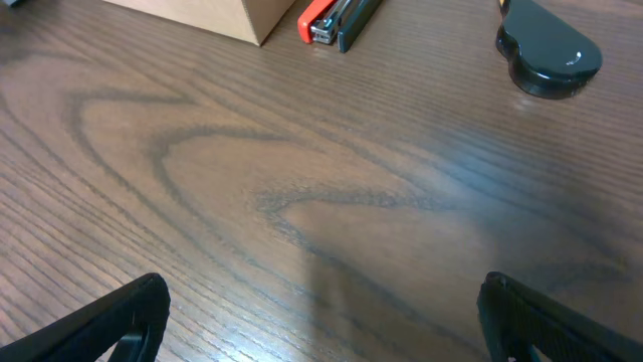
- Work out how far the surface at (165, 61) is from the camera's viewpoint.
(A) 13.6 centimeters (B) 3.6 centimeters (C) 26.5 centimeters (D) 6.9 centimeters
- C
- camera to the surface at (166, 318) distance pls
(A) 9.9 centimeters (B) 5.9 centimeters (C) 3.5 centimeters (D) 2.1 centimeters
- A
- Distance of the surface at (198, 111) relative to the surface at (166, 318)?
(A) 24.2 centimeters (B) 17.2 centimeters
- B
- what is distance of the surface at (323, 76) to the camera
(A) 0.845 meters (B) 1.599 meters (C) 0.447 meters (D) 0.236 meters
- D
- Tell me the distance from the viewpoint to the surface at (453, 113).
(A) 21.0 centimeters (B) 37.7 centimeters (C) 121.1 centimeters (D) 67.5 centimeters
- A
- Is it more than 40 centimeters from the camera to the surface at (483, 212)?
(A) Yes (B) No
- B
